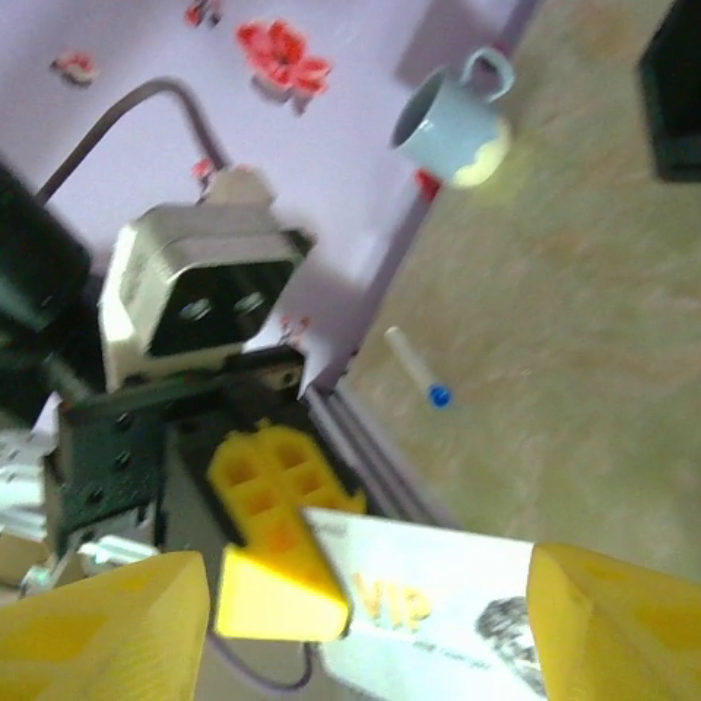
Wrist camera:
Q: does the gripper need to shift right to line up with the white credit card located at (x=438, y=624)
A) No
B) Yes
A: B) Yes
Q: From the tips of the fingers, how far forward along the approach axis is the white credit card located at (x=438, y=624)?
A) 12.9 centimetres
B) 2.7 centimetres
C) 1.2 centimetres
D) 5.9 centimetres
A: B) 2.7 centimetres
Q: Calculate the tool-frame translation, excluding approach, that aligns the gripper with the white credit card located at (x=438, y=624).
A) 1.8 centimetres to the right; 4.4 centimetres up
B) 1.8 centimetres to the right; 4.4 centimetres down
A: B) 1.8 centimetres to the right; 4.4 centimetres down
